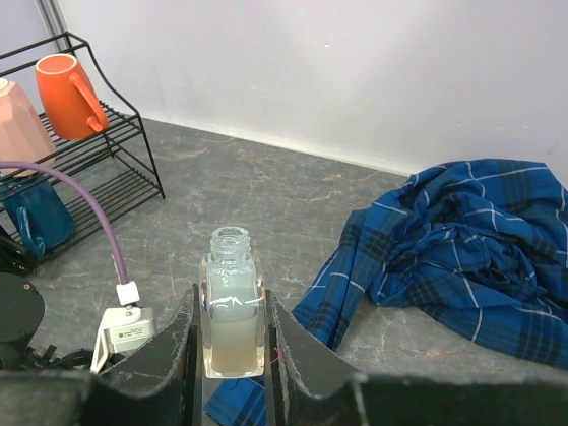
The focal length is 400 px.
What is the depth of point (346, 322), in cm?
48.1
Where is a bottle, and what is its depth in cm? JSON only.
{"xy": [234, 320], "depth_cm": 13.0}
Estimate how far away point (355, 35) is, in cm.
62.7
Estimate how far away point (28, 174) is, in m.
0.557
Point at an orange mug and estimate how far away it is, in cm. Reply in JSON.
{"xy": [71, 104], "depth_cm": 57.4}
